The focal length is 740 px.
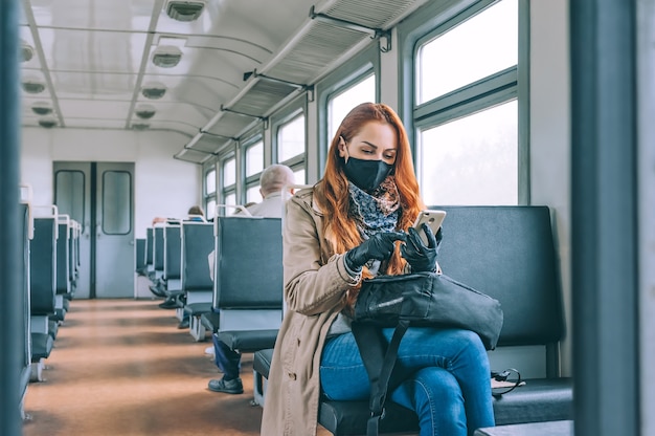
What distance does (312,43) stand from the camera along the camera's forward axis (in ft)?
17.2

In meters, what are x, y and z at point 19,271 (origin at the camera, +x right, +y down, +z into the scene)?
(-0.20, 0.04, 0.49)

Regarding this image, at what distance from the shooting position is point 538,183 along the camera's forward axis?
3.07 meters

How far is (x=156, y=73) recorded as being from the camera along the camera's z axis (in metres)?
8.30

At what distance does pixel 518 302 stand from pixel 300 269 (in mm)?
982

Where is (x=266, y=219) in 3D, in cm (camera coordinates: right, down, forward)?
(-33, 1, 403)

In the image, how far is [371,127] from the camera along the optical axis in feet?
7.47

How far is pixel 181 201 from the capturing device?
12031 mm

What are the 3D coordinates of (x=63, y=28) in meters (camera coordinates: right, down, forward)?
(-2.36, -1.69, 6.63)

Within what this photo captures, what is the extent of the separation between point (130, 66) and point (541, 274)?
6.25 meters

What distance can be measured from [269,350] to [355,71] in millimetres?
3037

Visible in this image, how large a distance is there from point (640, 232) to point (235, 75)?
24.5 ft

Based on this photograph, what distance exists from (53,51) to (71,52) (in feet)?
0.60

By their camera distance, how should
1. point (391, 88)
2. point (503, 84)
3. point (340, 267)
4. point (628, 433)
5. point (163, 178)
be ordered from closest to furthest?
point (628, 433), point (340, 267), point (503, 84), point (391, 88), point (163, 178)

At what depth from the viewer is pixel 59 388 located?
4328 mm

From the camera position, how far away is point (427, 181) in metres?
4.53

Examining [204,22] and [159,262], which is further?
[159,262]

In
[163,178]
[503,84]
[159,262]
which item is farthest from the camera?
[163,178]

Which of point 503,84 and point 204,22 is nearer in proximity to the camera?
point 503,84

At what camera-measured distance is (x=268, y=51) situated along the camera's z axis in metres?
6.77

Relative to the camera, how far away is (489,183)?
3770 mm

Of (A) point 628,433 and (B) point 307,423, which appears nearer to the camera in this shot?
(A) point 628,433

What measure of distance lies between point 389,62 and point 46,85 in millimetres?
5569
